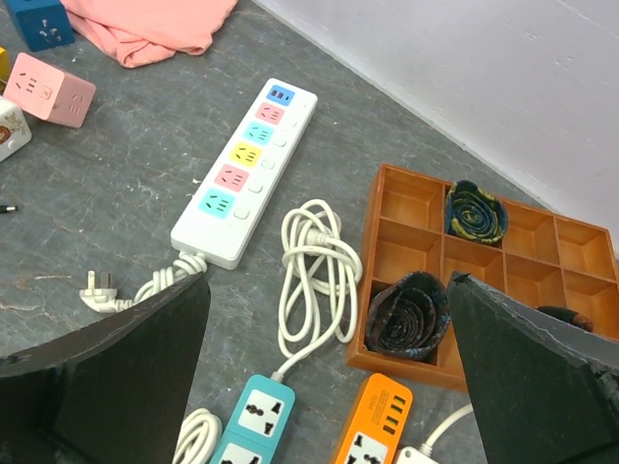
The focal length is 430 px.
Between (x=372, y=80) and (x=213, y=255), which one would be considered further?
(x=372, y=80)

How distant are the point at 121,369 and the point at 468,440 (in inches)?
17.82

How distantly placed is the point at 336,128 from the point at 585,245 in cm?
40.2

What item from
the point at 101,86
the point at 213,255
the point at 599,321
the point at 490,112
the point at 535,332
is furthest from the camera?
the point at 490,112

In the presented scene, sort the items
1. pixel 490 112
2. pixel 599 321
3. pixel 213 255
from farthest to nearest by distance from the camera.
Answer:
1. pixel 490 112
2. pixel 599 321
3. pixel 213 255

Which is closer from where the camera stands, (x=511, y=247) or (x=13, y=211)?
(x=13, y=211)

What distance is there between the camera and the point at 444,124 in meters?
0.687

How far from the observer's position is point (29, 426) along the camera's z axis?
6.4 cm

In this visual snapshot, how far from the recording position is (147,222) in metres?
0.504

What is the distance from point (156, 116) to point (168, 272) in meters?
0.252

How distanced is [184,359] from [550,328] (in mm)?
98

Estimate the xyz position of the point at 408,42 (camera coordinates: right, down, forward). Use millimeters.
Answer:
(156, -297, 657)

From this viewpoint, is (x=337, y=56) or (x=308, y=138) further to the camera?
(x=337, y=56)

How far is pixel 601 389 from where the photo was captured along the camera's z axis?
2.49 inches

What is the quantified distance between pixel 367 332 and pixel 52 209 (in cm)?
37.6

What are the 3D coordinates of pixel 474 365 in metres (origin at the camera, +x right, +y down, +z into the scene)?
(0.049, 0.039, 0.122)

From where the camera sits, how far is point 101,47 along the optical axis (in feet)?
2.061

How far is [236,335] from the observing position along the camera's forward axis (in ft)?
1.492

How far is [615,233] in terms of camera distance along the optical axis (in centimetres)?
62.6

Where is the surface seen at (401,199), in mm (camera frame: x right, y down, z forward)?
(129, -45, 586)

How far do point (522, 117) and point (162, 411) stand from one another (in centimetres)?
65.2

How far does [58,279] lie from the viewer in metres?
0.452

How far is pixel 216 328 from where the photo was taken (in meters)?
0.454
